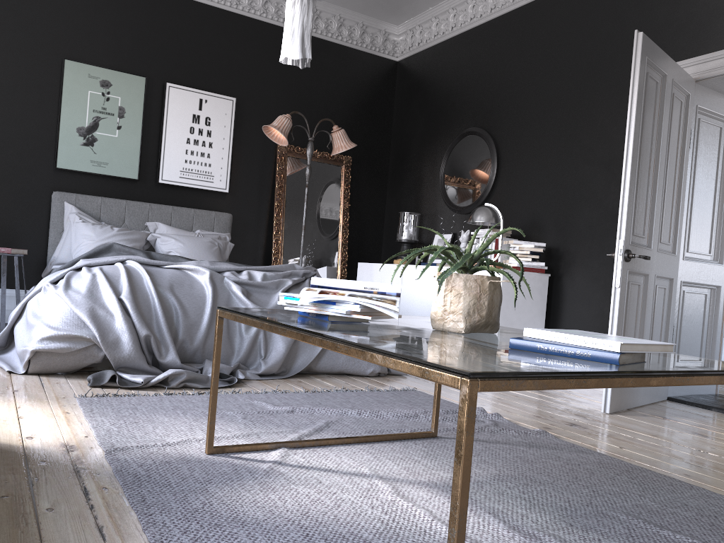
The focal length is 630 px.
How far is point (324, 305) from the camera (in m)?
2.137
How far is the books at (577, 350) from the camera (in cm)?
162.2
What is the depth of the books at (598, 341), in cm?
165.2
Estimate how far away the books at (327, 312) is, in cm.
212.4
